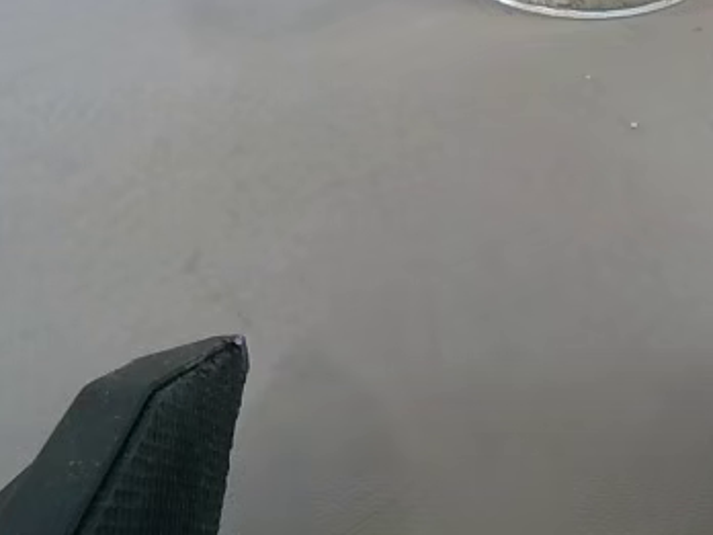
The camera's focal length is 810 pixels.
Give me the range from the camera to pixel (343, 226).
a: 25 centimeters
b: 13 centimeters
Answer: b
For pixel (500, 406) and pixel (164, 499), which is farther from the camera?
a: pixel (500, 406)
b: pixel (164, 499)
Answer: a
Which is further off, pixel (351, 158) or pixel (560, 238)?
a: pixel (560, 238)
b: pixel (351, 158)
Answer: b
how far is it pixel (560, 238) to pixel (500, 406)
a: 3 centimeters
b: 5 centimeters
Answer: a
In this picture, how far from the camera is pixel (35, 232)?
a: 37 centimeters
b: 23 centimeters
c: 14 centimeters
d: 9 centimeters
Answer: c
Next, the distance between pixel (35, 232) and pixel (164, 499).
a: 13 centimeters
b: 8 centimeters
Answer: b
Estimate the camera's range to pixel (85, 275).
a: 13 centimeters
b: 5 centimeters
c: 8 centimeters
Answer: a
